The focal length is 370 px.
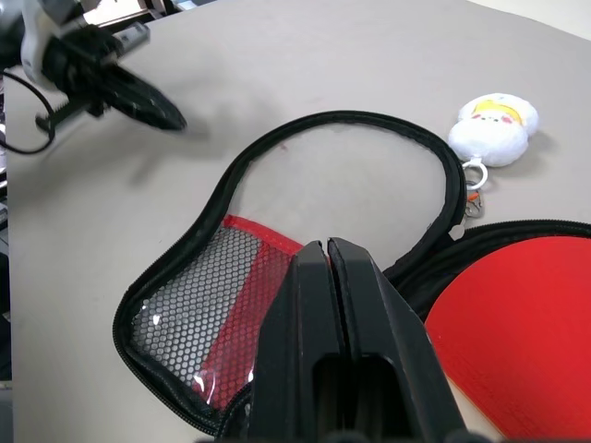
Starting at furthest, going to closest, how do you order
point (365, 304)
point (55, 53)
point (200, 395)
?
point (55, 53)
point (200, 395)
point (365, 304)

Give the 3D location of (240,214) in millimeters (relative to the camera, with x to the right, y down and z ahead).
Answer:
(-38, -5, 276)

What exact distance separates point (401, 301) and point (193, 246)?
0.652 feet

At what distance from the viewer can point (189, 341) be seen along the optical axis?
213mm

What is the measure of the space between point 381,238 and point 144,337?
164mm

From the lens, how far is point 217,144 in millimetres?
330

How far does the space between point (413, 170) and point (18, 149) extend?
346mm

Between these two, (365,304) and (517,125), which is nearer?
(365,304)

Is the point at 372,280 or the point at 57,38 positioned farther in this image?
the point at 57,38

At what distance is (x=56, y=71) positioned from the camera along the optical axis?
27.1 centimetres

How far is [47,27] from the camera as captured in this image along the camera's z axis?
25.7 centimetres

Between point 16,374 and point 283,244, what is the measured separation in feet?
0.59

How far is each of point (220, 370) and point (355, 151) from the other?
202mm

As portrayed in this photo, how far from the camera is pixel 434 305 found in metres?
0.19

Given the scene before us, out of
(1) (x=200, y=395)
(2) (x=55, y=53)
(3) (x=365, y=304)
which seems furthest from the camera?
(2) (x=55, y=53)

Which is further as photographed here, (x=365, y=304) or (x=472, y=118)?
(x=472, y=118)

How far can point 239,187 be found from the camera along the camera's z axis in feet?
0.97

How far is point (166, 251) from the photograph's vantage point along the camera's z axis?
24.7 centimetres

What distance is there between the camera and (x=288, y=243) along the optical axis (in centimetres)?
24.9

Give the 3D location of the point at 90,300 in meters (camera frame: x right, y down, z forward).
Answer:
(-0.135, 0.053, 0.243)

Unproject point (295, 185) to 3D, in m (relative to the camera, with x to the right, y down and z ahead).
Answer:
(0.004, -0.029, 0.295)

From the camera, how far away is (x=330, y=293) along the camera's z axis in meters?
0.07

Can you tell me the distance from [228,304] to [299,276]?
159mm
